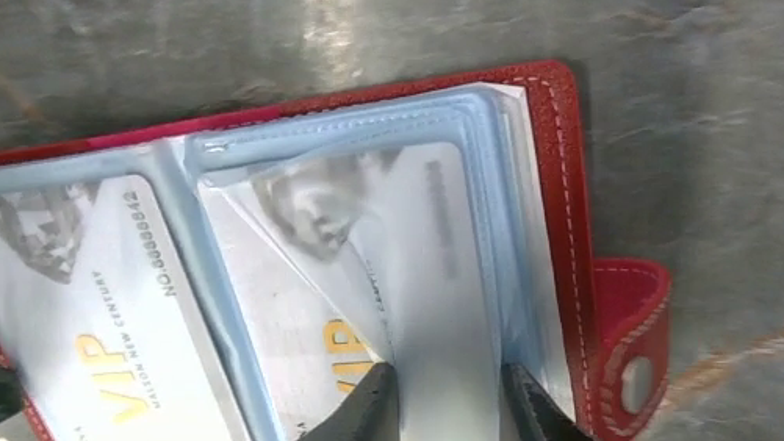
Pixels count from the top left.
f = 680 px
After mirroring the image top-to-bottom, on which side of the gripper, right or left, would the white credit card near (61, 249) sit? left
Suppose two grippers wait at opposite side edges of the image. Which one, left or right, has the longer reach to the white credit card near (61, 249)? right
